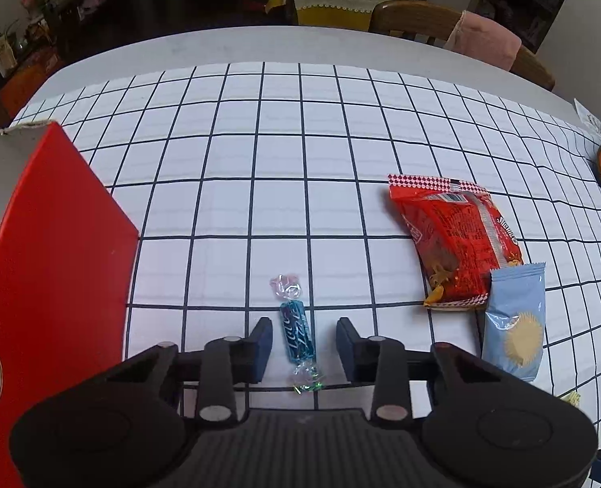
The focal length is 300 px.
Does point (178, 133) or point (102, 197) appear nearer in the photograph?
point (102, 197)

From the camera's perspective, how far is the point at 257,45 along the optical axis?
0.304 m

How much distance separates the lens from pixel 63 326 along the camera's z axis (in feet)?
0.328

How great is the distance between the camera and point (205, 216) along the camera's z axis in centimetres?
19.8

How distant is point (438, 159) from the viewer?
0.239m

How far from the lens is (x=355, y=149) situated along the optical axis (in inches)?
9.22

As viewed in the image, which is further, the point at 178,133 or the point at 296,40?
the point at 296,40

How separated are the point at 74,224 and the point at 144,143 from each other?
0.140 m

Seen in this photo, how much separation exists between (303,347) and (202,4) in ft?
9.819

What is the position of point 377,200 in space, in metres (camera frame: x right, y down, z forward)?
(0.056, -0.032, 0.213)

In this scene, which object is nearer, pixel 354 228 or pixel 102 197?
pixel 102 197

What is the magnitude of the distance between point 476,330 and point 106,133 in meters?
0.350

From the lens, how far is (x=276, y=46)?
30.6cm

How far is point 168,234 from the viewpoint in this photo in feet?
0.624

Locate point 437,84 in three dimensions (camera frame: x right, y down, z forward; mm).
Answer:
(163, -193, 297)

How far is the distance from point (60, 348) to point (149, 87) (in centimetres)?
27.5

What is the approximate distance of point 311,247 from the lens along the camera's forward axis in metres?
0.193

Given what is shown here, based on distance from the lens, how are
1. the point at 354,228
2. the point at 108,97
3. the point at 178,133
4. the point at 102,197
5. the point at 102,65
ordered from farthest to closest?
the point at 102,65
the point at 108,97
the point at 178,133
the point at 354,228
the point at 102,197

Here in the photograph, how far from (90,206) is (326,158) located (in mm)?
169

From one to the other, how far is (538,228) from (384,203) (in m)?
0.164

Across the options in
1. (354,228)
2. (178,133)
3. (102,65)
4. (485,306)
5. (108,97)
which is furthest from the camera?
(102,65)

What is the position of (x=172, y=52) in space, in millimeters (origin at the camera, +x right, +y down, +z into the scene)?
(-160, -240, 296)

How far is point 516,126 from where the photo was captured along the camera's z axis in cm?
28.6
